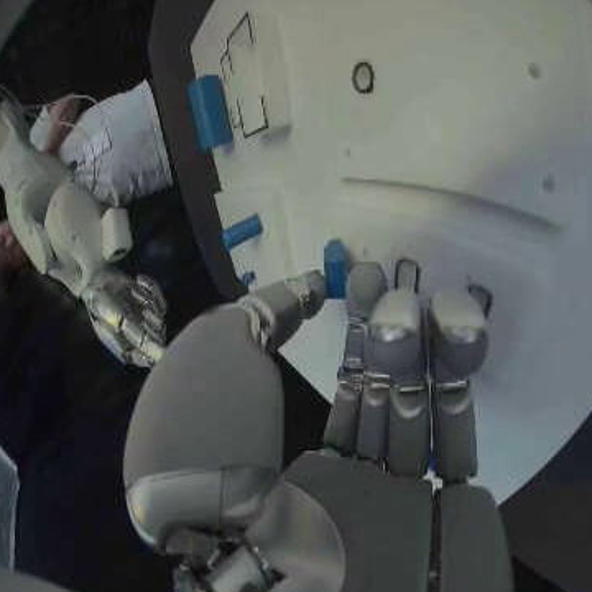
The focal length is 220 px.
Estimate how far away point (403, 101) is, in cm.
6.9
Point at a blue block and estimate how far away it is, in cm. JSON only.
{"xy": [208, 99], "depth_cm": 15.6}
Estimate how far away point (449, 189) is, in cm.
7.4
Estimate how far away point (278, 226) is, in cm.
18.6
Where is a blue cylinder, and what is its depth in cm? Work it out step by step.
Position in the image: (249, 227)
Edge pixels: (222, 242), (260, 222)
Size in pixels = √((260 − 222)² + (242 − 222)²) = 43 px
Physical size ≈ 3.8 cm
Distance = focal length × physical size ÷ size in pixels = 220 × 3.8 ÷ 43 = 19.4 cm
